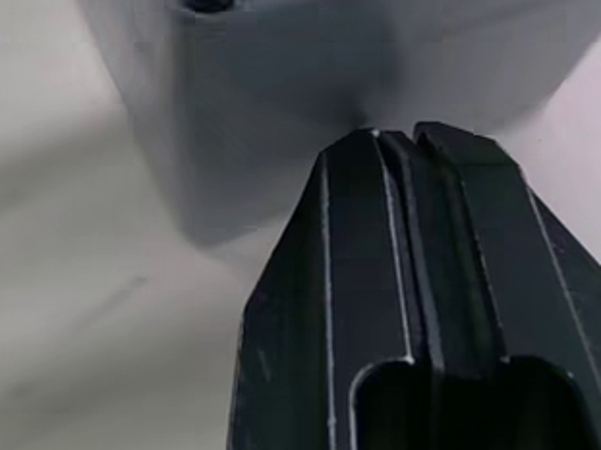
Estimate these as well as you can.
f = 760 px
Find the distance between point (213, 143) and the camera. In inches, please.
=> 3 in
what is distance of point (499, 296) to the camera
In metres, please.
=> 0.06 m
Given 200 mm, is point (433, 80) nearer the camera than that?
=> yep
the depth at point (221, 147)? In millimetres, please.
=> 89 mm
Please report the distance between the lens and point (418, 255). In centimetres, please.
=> 7 cm
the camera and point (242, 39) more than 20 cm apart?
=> nope
